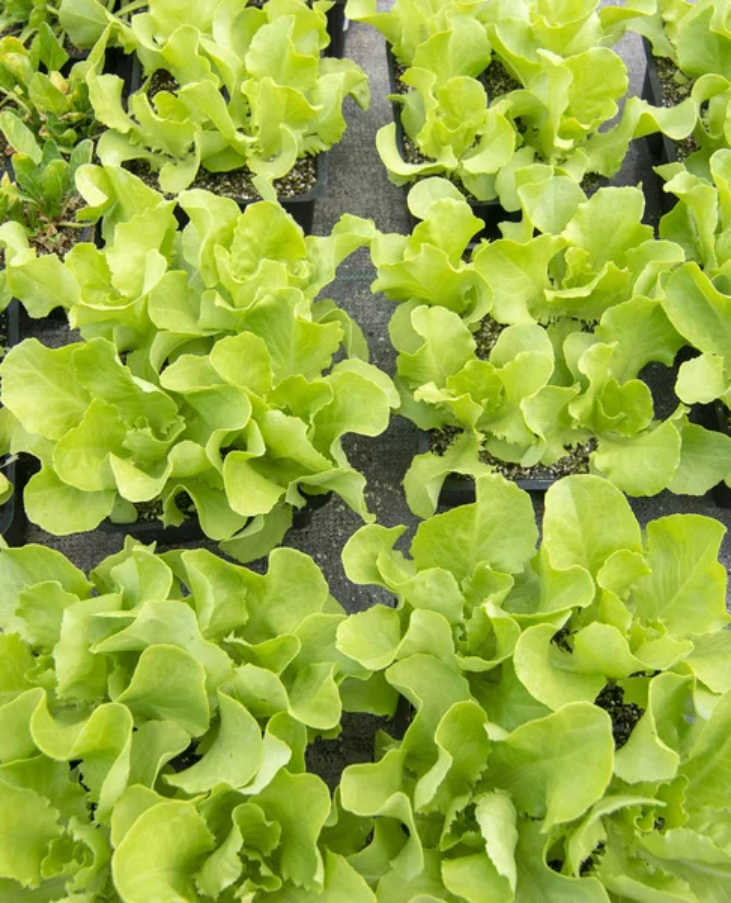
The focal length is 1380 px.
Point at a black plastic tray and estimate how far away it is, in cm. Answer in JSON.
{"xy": [193, 525], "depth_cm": 78.8}
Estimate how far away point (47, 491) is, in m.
0.740
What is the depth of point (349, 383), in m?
0.735
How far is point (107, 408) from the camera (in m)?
0.731
